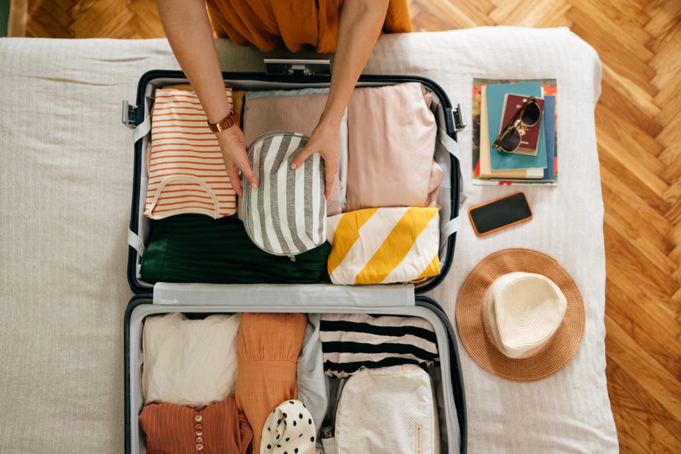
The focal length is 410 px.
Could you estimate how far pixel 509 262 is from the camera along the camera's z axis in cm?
116

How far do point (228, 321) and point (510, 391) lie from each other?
79 cm

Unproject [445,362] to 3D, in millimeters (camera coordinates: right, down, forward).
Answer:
(267, 342, 1048)

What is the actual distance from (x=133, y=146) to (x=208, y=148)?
308mm

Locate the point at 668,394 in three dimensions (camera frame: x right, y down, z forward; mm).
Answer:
(1099, 562, 1385)

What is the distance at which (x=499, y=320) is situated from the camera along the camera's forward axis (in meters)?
1.06

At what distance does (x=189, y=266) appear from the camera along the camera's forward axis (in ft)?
3.51

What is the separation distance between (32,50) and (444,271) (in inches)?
53.2

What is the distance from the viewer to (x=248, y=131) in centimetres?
110

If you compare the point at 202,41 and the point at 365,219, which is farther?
the point at 365,219

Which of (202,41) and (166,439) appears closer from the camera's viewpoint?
(202,41)

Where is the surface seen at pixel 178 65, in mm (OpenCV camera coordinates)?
(-490, -488, 1250)

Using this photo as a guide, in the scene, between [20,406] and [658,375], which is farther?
[658,375]

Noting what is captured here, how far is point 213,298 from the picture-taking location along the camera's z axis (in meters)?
1.04

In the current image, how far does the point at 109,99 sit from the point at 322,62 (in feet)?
2.15

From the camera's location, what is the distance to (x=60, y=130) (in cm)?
122

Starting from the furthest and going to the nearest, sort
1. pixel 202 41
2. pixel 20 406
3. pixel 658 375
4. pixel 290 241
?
pixel 658 375, pixel 20 406, pixel 290 241, pixel 202 41

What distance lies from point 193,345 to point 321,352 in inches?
13.3

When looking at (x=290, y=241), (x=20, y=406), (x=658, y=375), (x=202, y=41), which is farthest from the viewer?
(x=658, y=375)

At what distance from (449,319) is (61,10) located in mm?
1803

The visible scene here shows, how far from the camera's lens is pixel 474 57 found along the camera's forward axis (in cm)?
123

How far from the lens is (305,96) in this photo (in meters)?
1.10

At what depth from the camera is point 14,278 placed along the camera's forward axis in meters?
1.17
